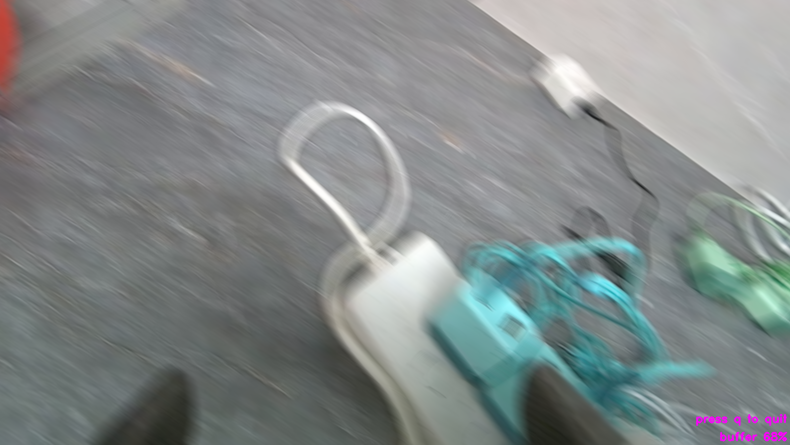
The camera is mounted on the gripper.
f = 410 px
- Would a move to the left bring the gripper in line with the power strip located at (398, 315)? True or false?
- false
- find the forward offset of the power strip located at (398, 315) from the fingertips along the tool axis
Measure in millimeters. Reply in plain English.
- 114 millimetres forward.
